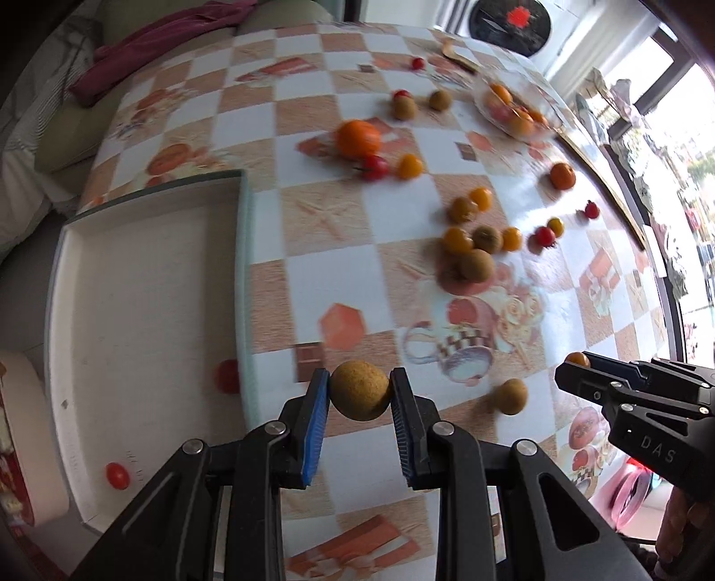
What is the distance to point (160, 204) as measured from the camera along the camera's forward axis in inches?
6.84

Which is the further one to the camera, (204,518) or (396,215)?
(396,215)

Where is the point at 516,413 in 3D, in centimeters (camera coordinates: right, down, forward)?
(11.4, 7.9, 16.6)

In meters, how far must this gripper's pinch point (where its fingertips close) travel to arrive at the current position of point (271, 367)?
0.07

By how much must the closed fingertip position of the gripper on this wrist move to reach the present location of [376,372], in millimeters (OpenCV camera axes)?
(7, -7, -21)

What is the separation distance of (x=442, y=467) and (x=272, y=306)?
0.490 ft

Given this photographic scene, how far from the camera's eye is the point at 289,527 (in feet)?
0.48

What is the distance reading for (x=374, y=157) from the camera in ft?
0.64

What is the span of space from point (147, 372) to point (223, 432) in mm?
74

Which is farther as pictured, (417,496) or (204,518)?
(417,496)

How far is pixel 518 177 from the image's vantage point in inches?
9.36

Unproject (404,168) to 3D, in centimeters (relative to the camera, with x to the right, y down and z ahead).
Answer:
(3.6, -11.1, 20.4)

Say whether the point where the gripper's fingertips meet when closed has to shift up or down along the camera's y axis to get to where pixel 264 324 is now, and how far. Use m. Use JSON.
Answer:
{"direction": "up", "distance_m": 0.021}

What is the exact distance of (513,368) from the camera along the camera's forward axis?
0.628 feet

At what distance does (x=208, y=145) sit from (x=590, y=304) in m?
0.42

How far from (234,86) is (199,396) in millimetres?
335

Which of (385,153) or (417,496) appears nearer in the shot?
(417,496)

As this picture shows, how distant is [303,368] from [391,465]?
0.09 m

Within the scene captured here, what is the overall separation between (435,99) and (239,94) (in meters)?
0.22

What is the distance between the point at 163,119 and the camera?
0.687 ft

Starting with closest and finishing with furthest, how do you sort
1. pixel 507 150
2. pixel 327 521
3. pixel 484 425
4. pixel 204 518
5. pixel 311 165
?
pixel 204 518, pixel 327 521, pixel 484 425, pixel 311 165, pixel 507 150

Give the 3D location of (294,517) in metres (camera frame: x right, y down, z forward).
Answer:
(-0.047, 0.152, 0.150)

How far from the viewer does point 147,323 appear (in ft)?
0.53

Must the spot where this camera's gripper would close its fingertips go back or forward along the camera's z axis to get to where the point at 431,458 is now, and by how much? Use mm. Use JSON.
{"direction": "back", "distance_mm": 60}

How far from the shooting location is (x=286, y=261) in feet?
0.62

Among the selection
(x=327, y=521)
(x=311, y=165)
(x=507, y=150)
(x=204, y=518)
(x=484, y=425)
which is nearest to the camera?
(x=204, y=518)

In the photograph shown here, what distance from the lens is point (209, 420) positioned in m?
0.15
